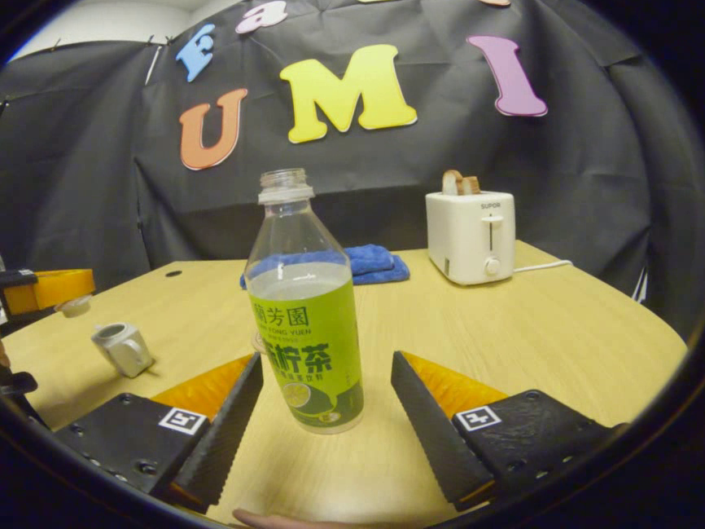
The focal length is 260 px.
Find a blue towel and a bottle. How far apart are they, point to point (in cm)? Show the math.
Blue towel: pixel (378, 266), depth ≈ 48.6 cm
Bottle: pixel (298, 266), depth ≈ 12.7 cm
Gap in the image plane ≈ 11.4 cm
Depth gap = 48.6 − 12.7 = 35.9 cm
Straight-line distance = √(gap in the image plane² + depth gap²) = √(11.4² + 35.9²) = 37.7 cm
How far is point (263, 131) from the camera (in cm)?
71.2
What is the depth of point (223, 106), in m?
0.748
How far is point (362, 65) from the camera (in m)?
0.572
